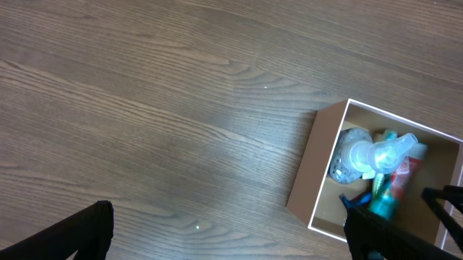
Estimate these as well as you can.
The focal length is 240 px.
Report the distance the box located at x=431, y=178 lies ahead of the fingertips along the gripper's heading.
Roughly 8.8 inches.
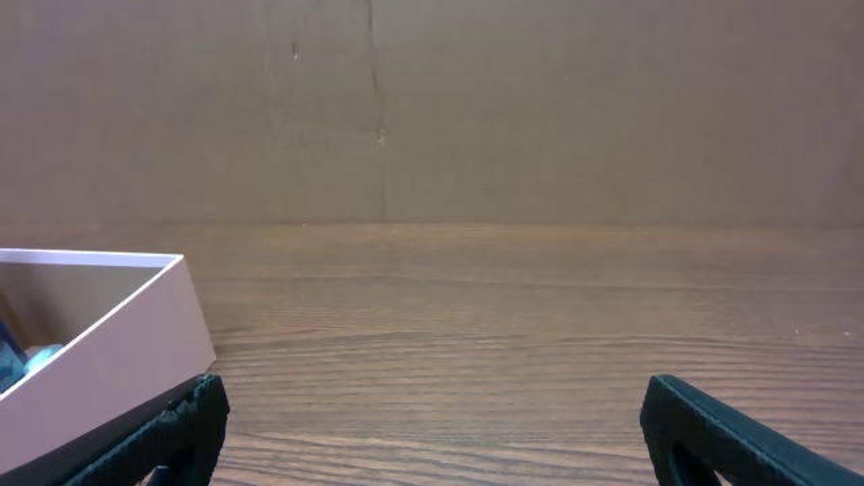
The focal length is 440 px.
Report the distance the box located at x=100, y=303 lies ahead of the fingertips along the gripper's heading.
Roughly 9.6 inches.
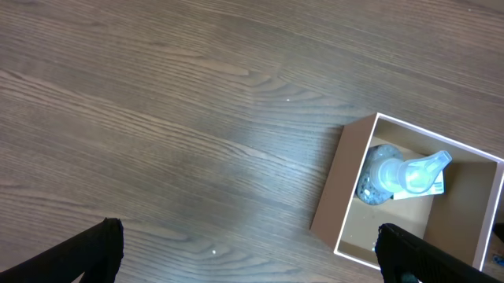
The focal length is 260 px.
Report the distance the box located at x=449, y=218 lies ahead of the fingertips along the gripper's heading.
Roughly 8.8 inches.
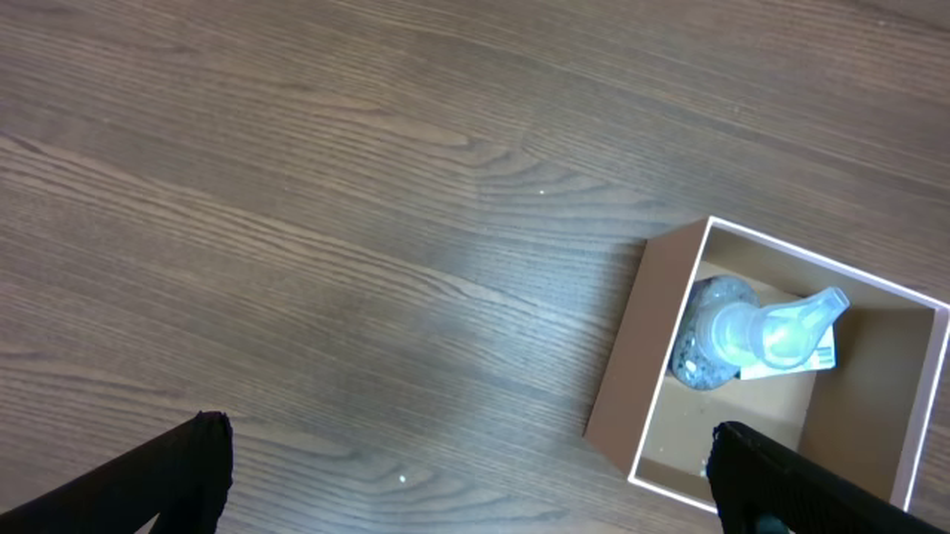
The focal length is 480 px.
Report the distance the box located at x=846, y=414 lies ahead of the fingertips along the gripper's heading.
Roughly 8.8 inches.
